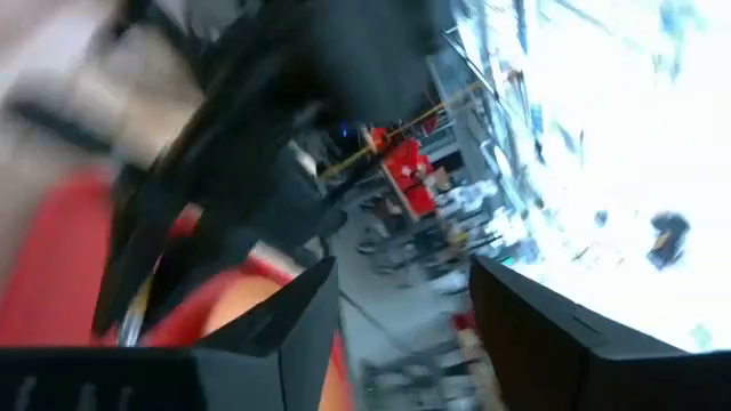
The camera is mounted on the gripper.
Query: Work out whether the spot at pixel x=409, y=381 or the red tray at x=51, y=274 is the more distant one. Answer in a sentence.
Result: Seen from the camera, of the spot at pixel x=409, y=381 and the red tray at x=51, y=274 the further one is the spot at pixel x=409, y=381.
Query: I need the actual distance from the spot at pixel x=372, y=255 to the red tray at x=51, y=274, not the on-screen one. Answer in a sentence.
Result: The real-world distance between the spot at pixel x=372, y=255 and the red tray at x=51, y=274 is approximately 408 cm.
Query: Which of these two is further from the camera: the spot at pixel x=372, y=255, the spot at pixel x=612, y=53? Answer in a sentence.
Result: As for the spot at pixel x=372, y=255 and the spot at pixel x=612, y=53, the farther away is the spot at pixel x=372, y=255.
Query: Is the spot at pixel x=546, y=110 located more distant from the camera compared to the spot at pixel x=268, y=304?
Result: Yes
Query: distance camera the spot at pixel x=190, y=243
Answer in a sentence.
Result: Along the camera's viewing axis, the spot at pixel x=190, y=243 is 21 cm out.
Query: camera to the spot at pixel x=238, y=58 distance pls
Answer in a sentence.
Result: The distance between the lens and the spot at pixel x=238, y=58 is 19 cm.
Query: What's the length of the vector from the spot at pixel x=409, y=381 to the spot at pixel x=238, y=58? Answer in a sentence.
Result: The spot at pixel x=409, y=381 and the spot at pixel x=238, y=58 are 324 cm apart.
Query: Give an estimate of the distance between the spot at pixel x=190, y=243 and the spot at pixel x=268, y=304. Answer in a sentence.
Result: The Euclidean distance from the spot at pixel x=190, y=243 to the spot at pixel x=268, y=304 measures 16 cm.
